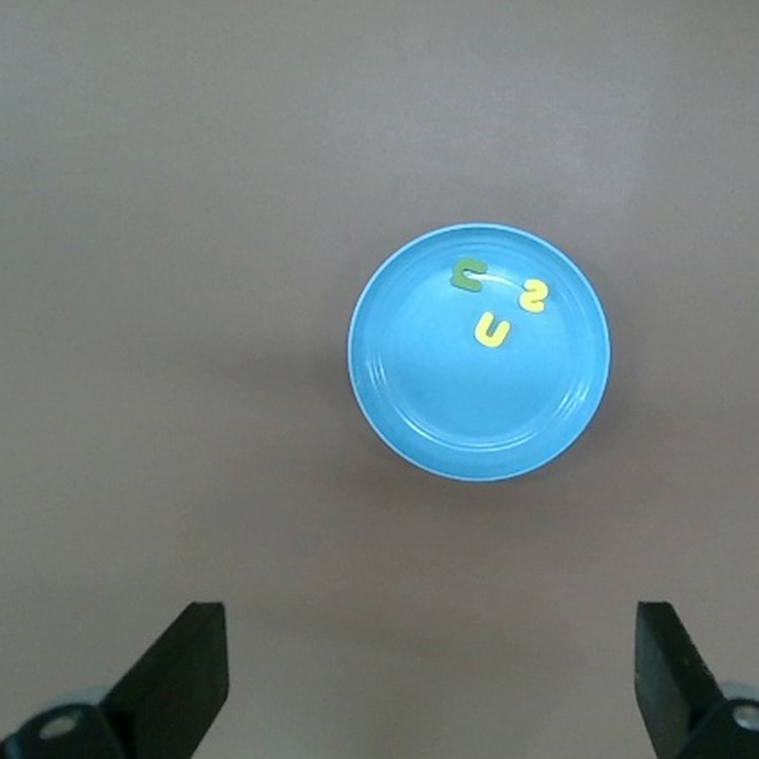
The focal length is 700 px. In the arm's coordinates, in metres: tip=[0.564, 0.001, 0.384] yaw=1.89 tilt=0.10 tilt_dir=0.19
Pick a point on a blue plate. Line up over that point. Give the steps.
Blue plate: at (478, 336)
Spot straight below the gripper: (470, 339)
Error right in the image ≈ 0.006 m
Error up in the image ≈ 0.002 m
Image right, in the arm's axes = (cos(yaw), sin(yaw)) = (cos(1.89), sin(1.89)) = (-0.314, 0.949)
Image up, in the arm's axes = (-sin(yaw), cos(yaw)) = (-0.949, -0.314)
Move = error right * image right + error up * image up = 0.006 * (-0.314, 0.949) + 0.002 * (-0.949, -0.314) = (-0.004, 0.005) m
New position = tip + move = (0.564, 0.001) + (-0.004, 0.005) = (0.560, 0.006) m
Length of the move = sqrt((-0.004)^2 + 0.005^2) = 0.006 m
Lined up to begin with (within 0.02 m)? 0.006 < 0.02, so yes
